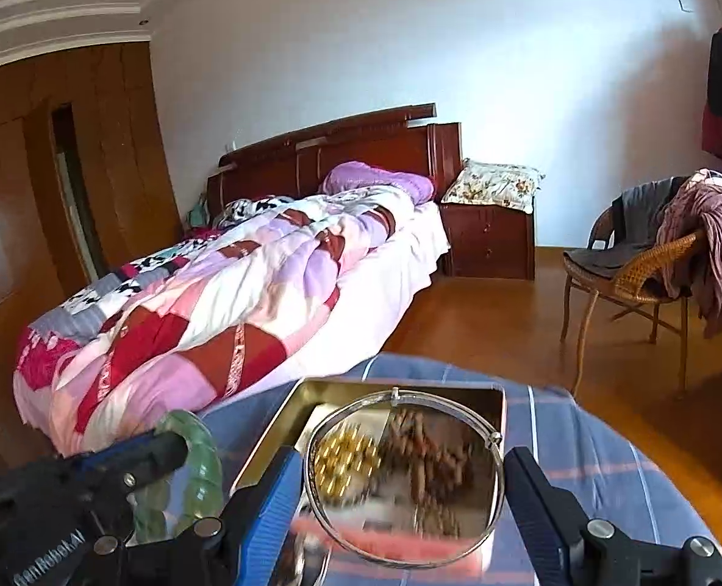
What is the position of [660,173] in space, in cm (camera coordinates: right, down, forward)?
(178.2, -84.0, 168.6)

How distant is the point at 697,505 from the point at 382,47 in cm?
280.8

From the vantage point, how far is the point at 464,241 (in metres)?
2.064

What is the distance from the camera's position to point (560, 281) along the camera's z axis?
1914 mm

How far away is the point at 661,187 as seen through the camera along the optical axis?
1006 millimetres

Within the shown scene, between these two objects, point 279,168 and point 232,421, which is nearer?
point 232,421

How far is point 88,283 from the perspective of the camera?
238.8cm

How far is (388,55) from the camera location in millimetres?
2129

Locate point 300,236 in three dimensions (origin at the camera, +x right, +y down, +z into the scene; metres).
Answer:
(-0.183, -0.174, 1.129)

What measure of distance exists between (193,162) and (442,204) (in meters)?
2.395

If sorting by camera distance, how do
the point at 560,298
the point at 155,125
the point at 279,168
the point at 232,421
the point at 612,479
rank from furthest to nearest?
1. the point at 155,125
2. the point at 279,168
3. the point at 560,298
4. the point at 232,421
5. the point at 612,479

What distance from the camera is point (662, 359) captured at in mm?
1114

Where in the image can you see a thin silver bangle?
(404, 557)

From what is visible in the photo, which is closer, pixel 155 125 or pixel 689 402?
pixel 689 402

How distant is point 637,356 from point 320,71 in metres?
2.588

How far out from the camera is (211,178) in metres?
2.881

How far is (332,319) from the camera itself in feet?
3.441

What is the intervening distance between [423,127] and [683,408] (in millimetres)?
1970
